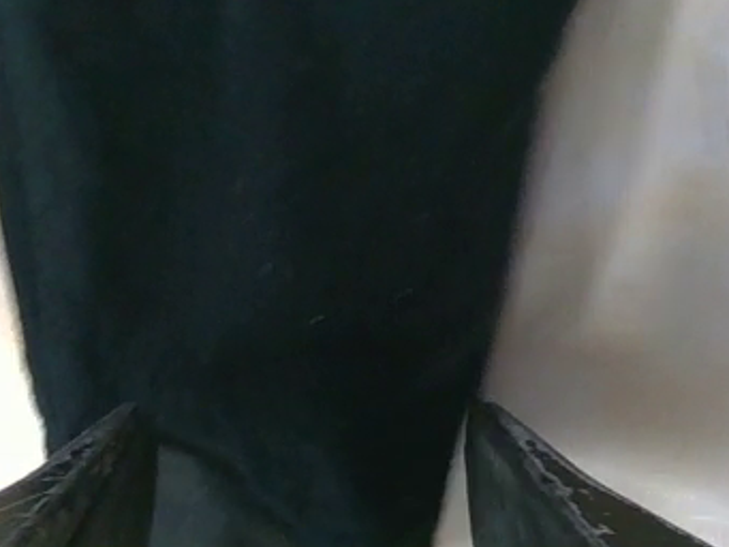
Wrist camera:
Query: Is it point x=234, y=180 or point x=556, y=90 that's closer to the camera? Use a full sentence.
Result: Of point x=556, y=90 and point x=234, y=180, the one nearer the lens is point x=556, y=90.
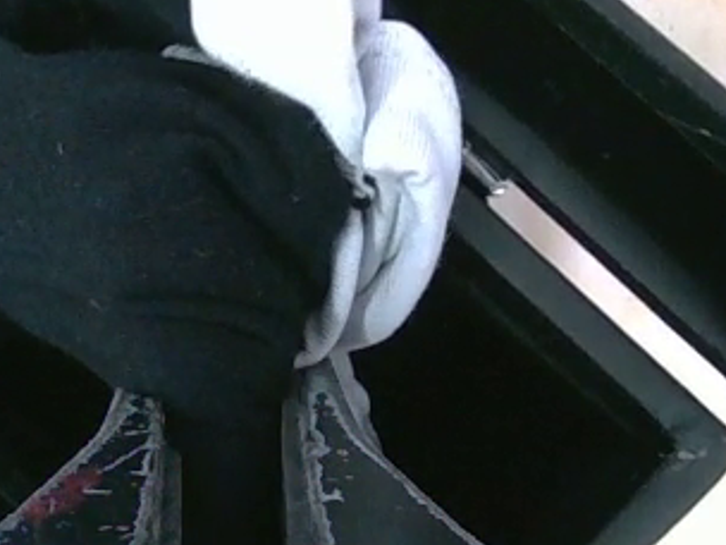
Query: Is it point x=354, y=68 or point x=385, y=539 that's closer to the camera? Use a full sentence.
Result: Of point x=385, y=539 and point x=354, y=68, the one nearer the lens is point x=385, y=539.
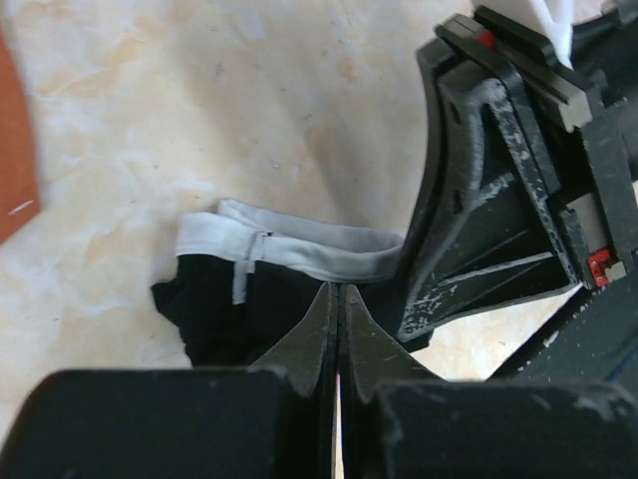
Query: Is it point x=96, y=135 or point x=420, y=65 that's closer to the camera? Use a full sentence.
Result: Of point x=420, y=65 and point x=96, y=135, the one nearer the lens is point x=420, y=65.
